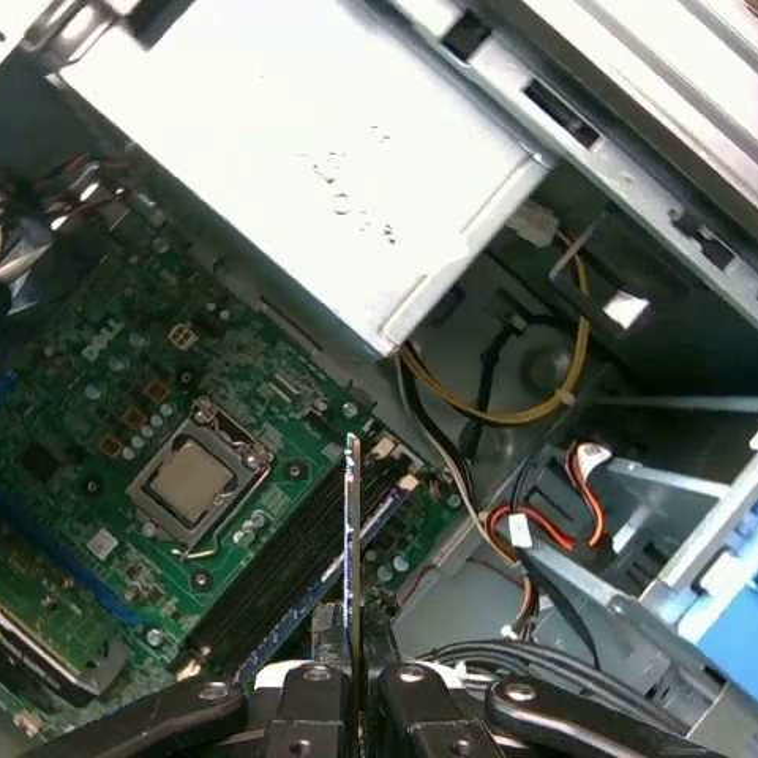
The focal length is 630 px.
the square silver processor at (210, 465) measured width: 0.066 meters
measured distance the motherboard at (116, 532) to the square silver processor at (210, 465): 0.062 meters
